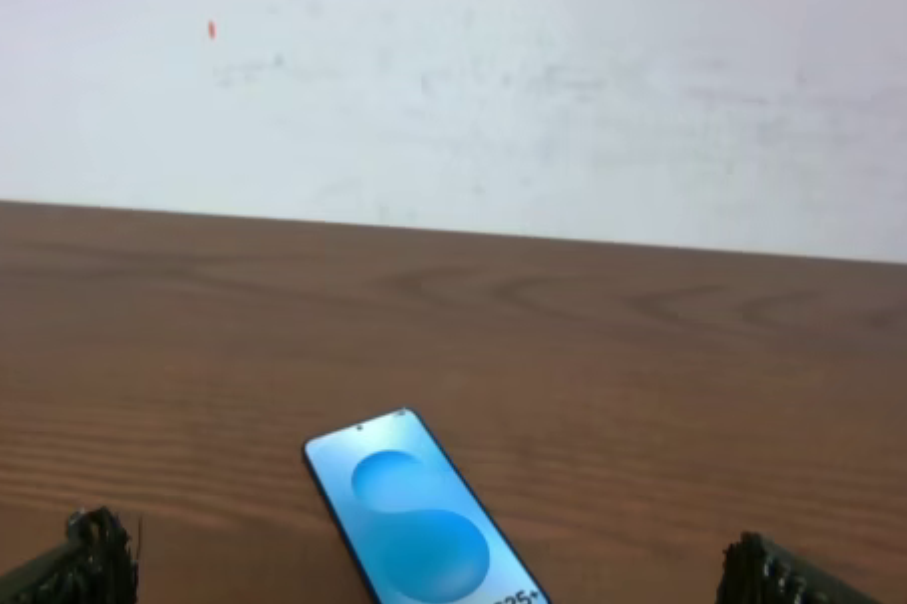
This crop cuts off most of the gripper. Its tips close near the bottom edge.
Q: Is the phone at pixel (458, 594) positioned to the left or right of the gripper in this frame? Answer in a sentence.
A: The lateral correction needed for the phone is to the right.
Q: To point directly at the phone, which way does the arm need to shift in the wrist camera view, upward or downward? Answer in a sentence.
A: For the jaws to point directly at the phone, the camera frame direction is down.
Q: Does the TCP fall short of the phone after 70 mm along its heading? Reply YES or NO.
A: YES.
